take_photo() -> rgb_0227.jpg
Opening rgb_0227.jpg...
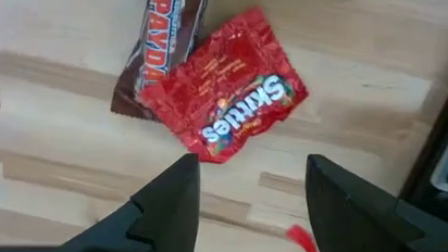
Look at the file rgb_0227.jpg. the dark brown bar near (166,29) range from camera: 183 mm
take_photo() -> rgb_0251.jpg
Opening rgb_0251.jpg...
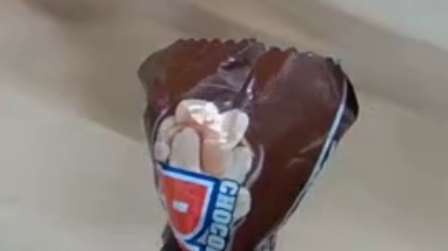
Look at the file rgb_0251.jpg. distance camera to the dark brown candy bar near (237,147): 91 mm
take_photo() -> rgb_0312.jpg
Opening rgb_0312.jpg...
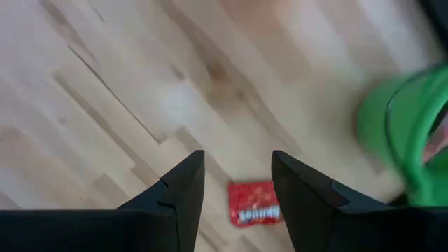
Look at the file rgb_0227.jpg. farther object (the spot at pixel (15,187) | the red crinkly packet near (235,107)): the spot at pixel (15,187)
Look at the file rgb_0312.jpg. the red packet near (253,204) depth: 320 mm
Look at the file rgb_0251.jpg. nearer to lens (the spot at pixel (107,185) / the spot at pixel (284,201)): the spot at pixel (284,201)
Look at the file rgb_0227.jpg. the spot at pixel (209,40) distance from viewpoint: 201 mm
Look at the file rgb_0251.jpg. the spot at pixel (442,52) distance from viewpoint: 158 mm
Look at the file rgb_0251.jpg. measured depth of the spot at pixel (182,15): 163 mm
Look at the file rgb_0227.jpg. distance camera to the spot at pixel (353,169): 237 mm
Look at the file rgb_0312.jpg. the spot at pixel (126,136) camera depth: 309 mm
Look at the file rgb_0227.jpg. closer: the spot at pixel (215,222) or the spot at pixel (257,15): the spot at pixel (257,15)
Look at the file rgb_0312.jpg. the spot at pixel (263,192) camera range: 318 mm
